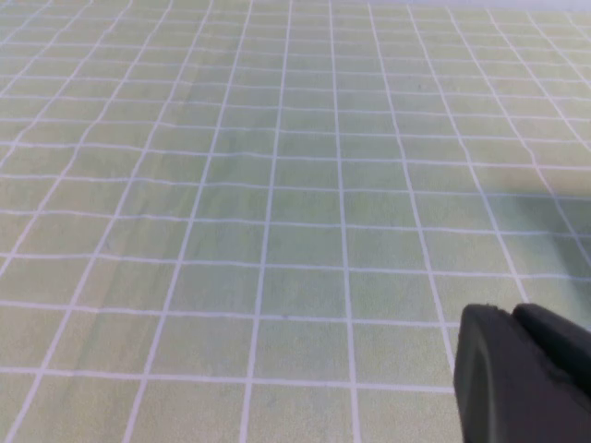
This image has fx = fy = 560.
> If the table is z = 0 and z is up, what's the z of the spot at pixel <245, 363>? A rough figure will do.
It's 0 cm up.
